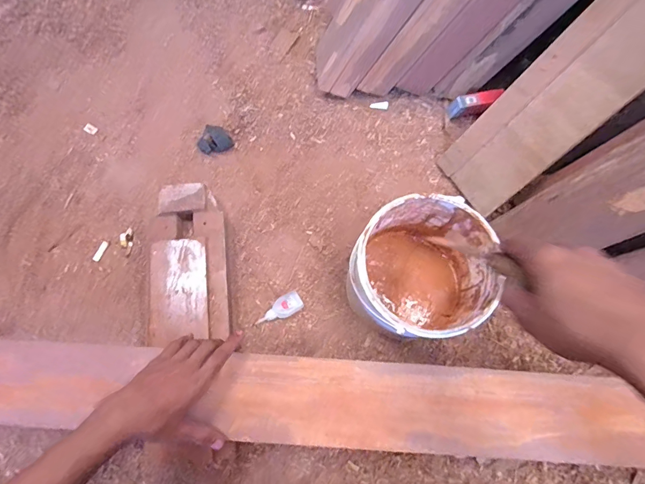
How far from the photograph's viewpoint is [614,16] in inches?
21.22

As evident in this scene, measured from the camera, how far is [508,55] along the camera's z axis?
66.5 centimetres

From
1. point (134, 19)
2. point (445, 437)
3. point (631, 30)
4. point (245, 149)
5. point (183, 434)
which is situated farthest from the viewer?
point (134, 19)

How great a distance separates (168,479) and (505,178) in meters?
0.697

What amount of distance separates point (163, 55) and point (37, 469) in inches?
30.13

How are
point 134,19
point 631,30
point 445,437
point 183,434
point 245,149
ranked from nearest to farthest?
1. point 183,434
2. point 445,437
3. point 631,30
4. point 245,149
5. point 134,19

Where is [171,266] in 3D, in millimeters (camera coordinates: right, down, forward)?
(-247, 40, 602)

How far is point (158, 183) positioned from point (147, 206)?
52mm

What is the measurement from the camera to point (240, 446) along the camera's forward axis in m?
0.544

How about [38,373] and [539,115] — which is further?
[539,115]

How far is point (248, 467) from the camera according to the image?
550 millimetres

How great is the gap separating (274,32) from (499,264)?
71.2 cm

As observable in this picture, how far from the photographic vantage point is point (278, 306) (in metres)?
0.619

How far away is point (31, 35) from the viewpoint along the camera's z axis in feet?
2.597

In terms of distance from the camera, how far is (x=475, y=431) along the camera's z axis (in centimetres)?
47.5

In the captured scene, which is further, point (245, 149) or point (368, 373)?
point (245, 149)

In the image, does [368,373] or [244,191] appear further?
[244,191]

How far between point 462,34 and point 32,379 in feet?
2.662

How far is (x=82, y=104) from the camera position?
751 mm

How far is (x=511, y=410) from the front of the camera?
483 mm

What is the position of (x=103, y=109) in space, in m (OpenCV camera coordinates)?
(-0.453, -0.273, 0.754)

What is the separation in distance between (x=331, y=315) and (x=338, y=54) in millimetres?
458

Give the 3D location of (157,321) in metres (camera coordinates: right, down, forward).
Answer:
(-0.255, 0.123, 0.568)
